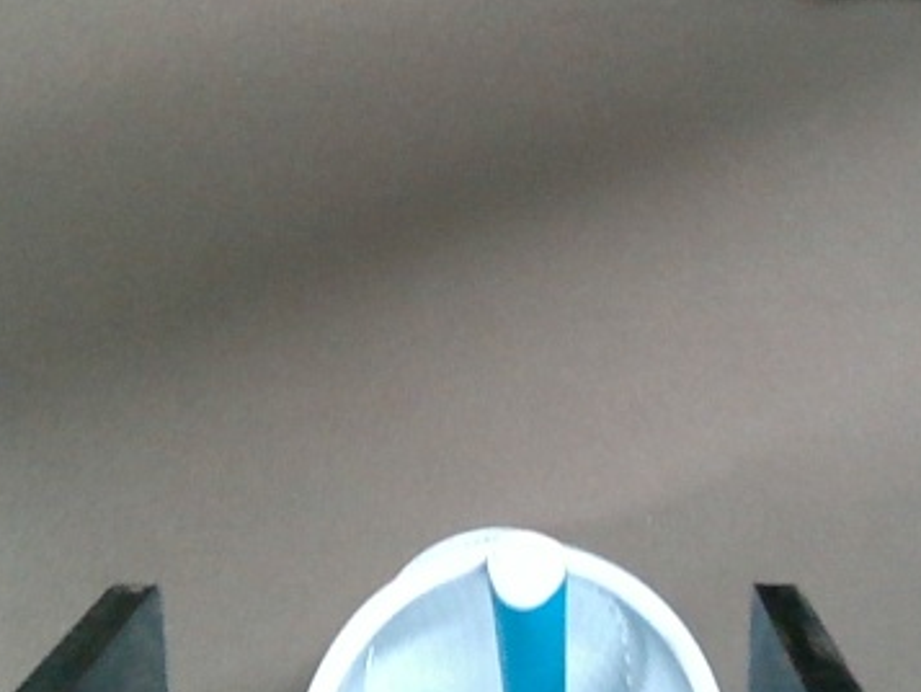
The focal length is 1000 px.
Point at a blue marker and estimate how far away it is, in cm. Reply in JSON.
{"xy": [527, 561], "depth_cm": 18.9}
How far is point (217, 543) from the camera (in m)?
0.297
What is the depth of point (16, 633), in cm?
28.8
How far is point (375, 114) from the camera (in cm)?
32.9
